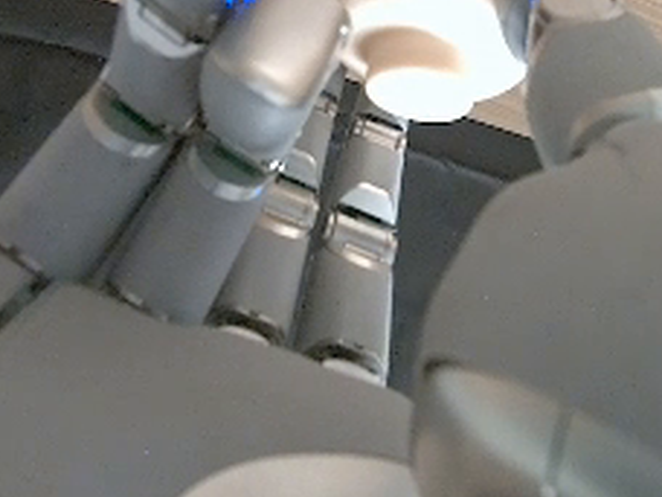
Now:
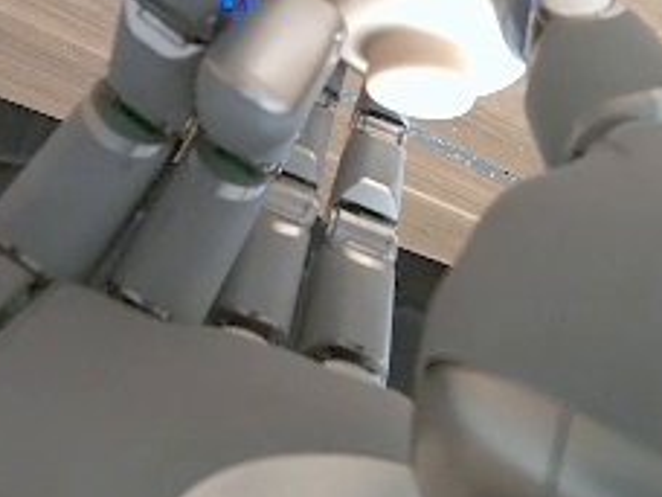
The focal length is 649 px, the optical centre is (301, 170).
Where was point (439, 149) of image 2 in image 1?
out of view
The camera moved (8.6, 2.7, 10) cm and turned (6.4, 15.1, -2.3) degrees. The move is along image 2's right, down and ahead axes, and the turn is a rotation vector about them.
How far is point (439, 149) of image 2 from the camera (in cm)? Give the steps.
Match in image 1: out of view, so can't triangulate
Estimated depth ~ 47.9 cm
